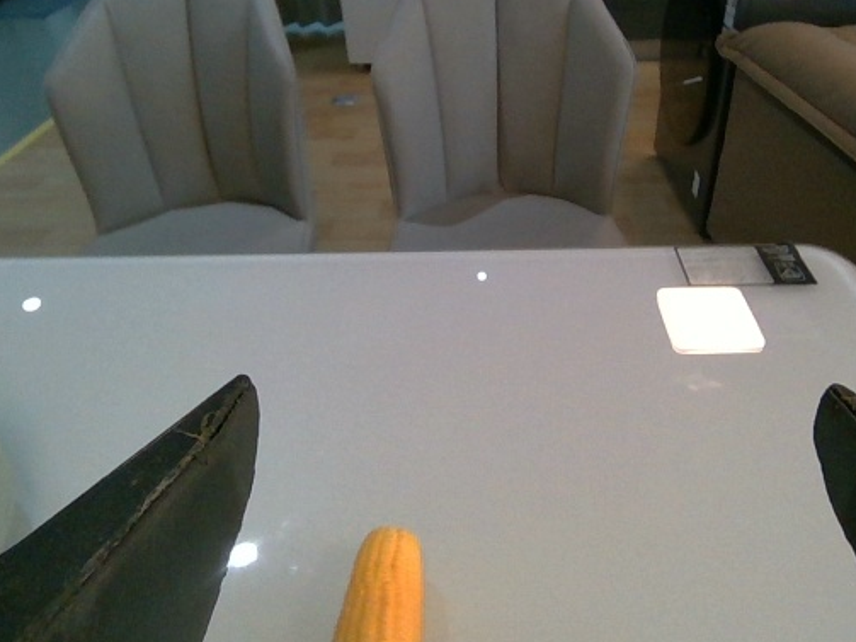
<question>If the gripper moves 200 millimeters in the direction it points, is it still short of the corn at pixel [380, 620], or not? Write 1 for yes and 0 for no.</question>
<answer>0</answer>
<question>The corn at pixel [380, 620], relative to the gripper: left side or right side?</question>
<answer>Left, that's it.</answer>
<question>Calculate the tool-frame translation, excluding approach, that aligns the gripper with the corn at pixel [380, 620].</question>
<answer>Go 62 millimeters left and 279 millimeters down.</answer>
